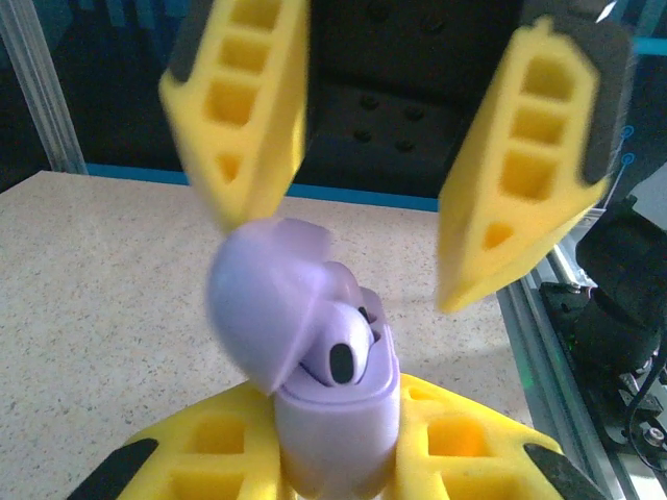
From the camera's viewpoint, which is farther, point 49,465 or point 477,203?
point 49,465

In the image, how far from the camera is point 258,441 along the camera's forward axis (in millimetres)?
61

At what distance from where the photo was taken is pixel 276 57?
0.286 feet

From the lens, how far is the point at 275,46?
0.088 m

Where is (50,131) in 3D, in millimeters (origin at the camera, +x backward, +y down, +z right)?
(-660, -193, -465)

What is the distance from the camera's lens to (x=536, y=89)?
93mm

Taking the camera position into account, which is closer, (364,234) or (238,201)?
(238,201)

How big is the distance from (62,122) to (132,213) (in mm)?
245

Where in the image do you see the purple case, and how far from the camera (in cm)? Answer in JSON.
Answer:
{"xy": [339, 418], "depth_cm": 5.5}

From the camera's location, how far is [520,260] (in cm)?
8.2

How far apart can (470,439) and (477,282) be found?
0.028 metres

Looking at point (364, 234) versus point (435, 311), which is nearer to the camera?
point (435, 311)

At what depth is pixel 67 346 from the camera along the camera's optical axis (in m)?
0.373

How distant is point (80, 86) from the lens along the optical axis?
641 millimetres

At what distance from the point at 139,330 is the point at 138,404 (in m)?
0.086

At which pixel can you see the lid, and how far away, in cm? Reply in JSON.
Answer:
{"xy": [266, 302], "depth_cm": 5.5}

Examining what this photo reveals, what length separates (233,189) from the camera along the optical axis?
0.082 meters

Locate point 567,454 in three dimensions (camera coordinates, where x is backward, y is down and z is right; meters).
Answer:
(-0.320, 0.164, 0.186)
